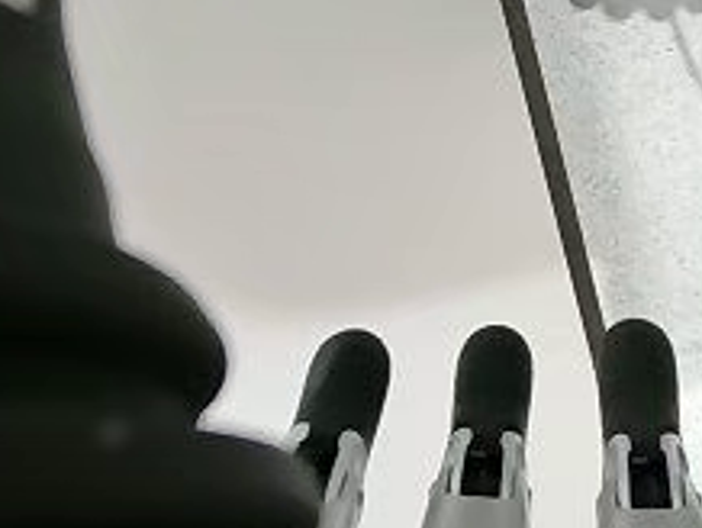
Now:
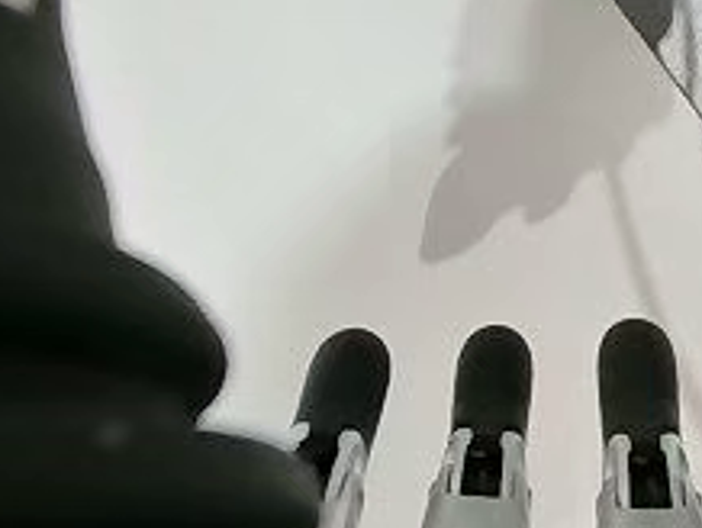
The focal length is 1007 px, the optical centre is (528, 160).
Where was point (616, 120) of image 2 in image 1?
[431, 113]
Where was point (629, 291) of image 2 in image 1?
[346, 276]
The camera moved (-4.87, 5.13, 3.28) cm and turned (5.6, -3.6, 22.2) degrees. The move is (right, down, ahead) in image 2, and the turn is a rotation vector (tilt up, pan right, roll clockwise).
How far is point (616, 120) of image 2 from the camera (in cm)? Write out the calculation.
Same point in image 1: (431, 113)
Lens distortion: small
Without the rotation = (431, 113) rotated by (-5.6, 3.6, -22.2) degrees = (501, 237)
Shift in y = 237 - 120 = 117 px
Pixels from centre = 237 - 160 = 77 px
Depth = (focal length * move down - pixels from centre * move ahead) / shift = (1007 * 5.13 - 77 * 3.28) / 117 = (5165.91 - 252.56) / 117 = 4913.35 / 117 = 42.0 cm
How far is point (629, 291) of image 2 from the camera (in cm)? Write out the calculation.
Same point in image 1: (346, 276)
Lens distortion: small
Without the rotation = (346, 276) rotated by (-5.6, 3.6, -22.2) degrees = (483, 423)
Shift in x = 483 - 629 = -146 px
Pixels from centre = 483 - 528 = -45 px
Depth = (focal length * move right - pixels from centre * move ahead) / shift = (1007 * (-4.87) - (-45) * 3.28) / (-146) = (-4904.09 - (-147.6)) / (-146) = -4756.49 / (-146) = 32.6 cm
